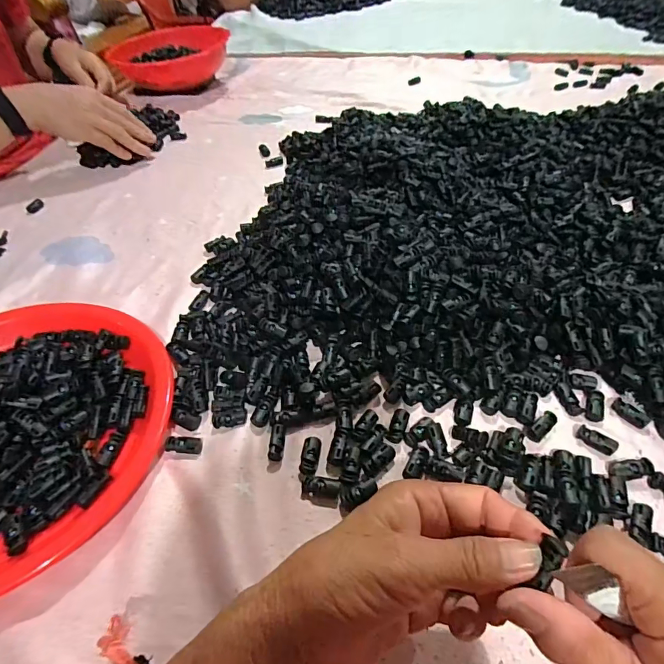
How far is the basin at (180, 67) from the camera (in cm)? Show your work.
Endpoints: (104, 58), (226, 48)
Actual size ≈ 26.0 cm
Apparent size = √((226 - 104)² + (58 - 48)²) = 122 px
Focal length ≈ 430 px
Distance from the camera = focal length · actual size / apparent size = 430 · 26.0 / 122 = 91.6 cm
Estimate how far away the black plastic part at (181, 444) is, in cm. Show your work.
Endpoints: (165, 443), (202, 446)
Actual size ≈ 3.0 cm
Apparent size = √((202 - 165)² + (446 - 443)²) = 37 px
Distance from the camera = focal length · actual size / apparent size = 430 · 3.0 / 37 = 34.9 cm
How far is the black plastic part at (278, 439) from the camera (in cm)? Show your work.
Endpoints: (279, 422), (274, 462)
Actual size ≈ 3.2 cm
Apparent size = √((279 - 274)² + (462 - 422)²) = 40 px
Distance from the camera = focal length · actual size / apparent size = 430 · 3.2 / 40 = 34.4 cm
